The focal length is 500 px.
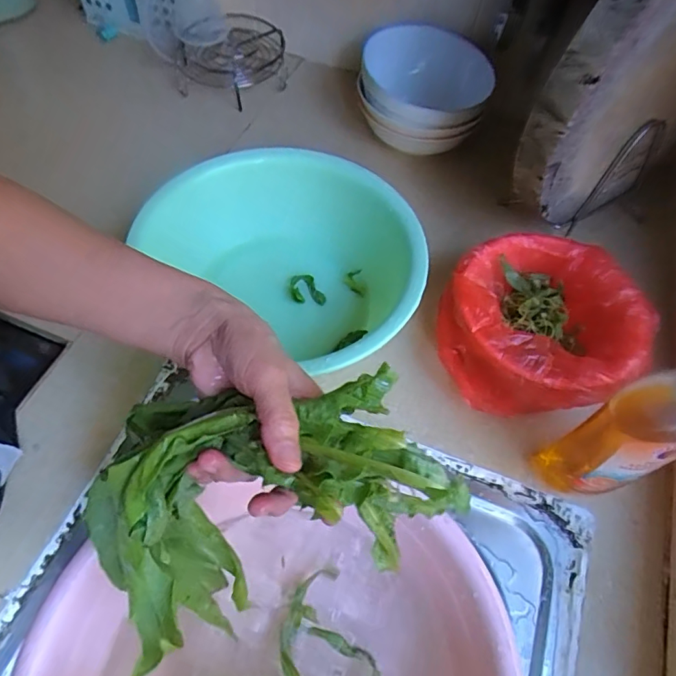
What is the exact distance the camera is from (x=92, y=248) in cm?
34.1

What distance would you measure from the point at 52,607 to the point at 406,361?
37.3 centimetres

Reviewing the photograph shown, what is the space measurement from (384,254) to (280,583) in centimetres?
33.9

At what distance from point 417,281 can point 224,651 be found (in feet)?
1.21

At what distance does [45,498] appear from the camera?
0.42 metres

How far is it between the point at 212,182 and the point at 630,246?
1.805 ft

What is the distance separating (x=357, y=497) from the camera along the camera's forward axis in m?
0.28

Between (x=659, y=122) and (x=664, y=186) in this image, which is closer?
(x=659, y=122)

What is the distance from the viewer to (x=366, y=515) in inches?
12.45

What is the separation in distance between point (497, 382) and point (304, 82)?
58.3 centimetres

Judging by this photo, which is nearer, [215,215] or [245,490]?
[245,490]

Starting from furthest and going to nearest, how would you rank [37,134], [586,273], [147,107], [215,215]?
[37,134] > [147,107] > [215,215] > [586,273]

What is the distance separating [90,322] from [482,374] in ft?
1.07

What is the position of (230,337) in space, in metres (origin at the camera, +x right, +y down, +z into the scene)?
(-0.063, -0.001, 0.289)

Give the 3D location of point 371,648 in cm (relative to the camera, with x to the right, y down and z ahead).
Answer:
(3.0, 27.8, 44.6)

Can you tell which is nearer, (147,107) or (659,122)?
(659,122)

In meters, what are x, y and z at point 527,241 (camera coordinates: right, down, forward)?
(0.197, -0.100, 0.517)

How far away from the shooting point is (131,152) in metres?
0.92

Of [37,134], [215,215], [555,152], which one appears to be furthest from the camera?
[37,134]

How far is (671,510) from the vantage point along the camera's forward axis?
44.6 cm

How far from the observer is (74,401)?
18.56 inches

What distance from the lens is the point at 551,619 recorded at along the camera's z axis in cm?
40.0

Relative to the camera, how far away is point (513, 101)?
0.72m
